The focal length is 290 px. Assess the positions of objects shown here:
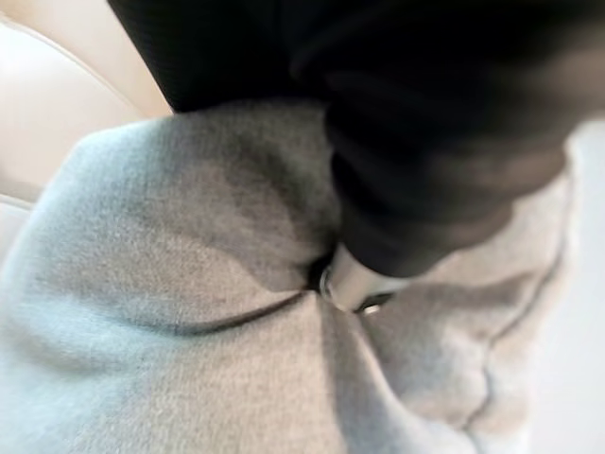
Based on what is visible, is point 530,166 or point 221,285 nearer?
point 530,166

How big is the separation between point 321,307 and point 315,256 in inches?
0.71

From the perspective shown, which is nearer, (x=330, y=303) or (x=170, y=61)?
(x=170, y=61)

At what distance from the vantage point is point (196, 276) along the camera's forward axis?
0.079 m

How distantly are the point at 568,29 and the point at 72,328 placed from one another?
0.381 feet

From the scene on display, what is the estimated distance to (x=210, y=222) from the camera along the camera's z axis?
80 millimetres

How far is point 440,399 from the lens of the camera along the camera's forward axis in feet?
0.314

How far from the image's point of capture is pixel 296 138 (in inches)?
3.17

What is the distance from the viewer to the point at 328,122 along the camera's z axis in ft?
0.206

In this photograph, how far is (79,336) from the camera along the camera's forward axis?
0.079 m

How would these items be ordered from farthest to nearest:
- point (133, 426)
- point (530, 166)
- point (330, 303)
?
point (330, 303) > point (133, 426) > point (530, 166)

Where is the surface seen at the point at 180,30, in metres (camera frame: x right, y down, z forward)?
(-0.027, -0.046, 0.063)

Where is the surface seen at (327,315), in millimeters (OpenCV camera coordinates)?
(6, 23, 97)

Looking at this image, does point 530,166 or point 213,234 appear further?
point 213,234

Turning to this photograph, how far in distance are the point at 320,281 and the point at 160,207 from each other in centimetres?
5.1

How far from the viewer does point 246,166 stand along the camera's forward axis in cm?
8.1

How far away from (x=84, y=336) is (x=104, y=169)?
4.4cm

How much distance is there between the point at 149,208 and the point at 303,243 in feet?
0.138

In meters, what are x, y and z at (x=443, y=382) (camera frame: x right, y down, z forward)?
(0.043, 0.044, 0.094)

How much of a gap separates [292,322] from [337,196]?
0.140 ft

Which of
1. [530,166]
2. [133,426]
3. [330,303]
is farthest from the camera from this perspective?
[330,303]

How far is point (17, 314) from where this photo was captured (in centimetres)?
8.2

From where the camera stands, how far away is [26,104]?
309mm
